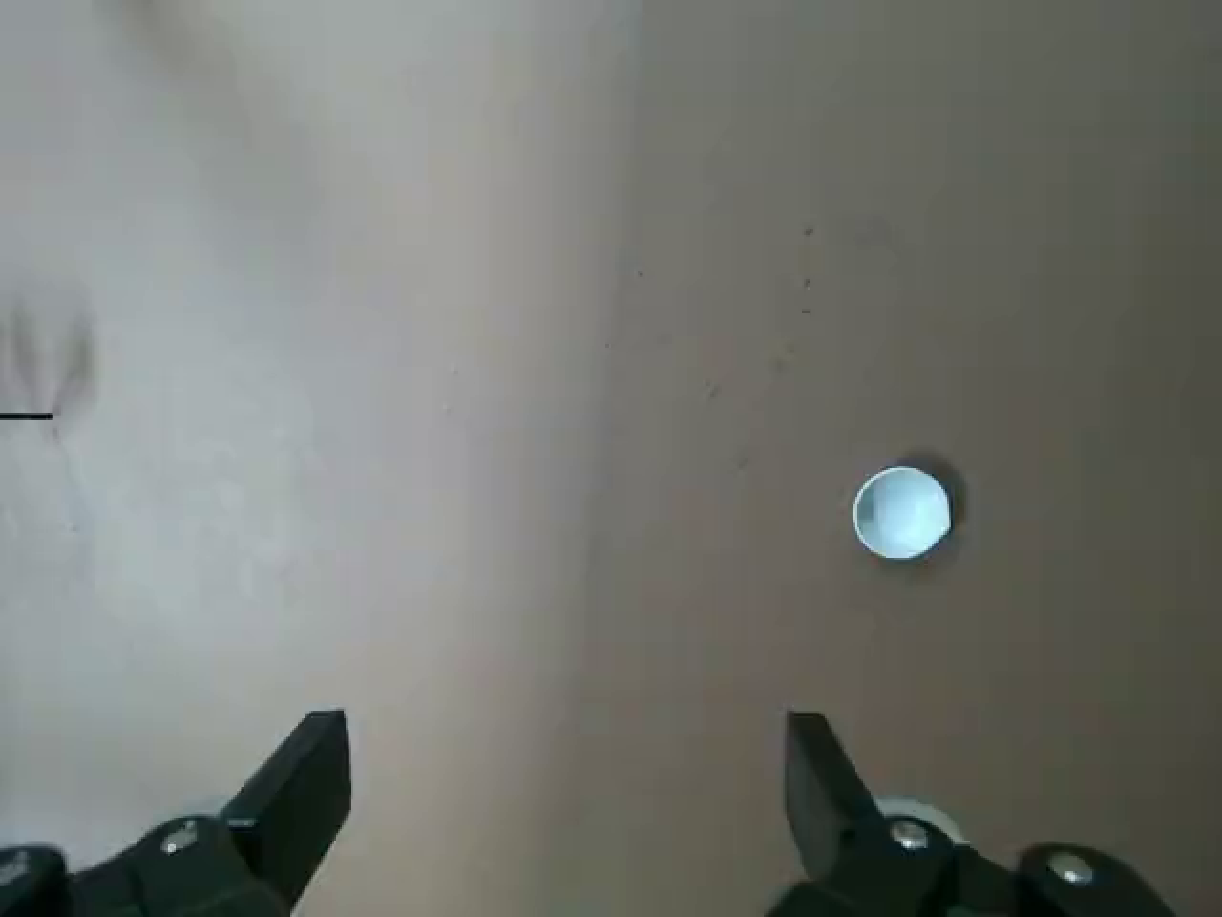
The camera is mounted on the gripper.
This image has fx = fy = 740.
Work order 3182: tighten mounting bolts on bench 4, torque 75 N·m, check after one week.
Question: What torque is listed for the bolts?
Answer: The listed torque is 75 N·m.

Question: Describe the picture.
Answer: Two dark gripper fingers reach in from the bottom over a plain greyish-brown surface with a small round white object on the right and a short black line at the left edge.

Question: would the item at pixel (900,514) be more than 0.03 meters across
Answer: yes

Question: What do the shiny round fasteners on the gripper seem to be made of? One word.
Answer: Metal

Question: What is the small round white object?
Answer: It looks like a small white cup or bottle cap, open at the top.

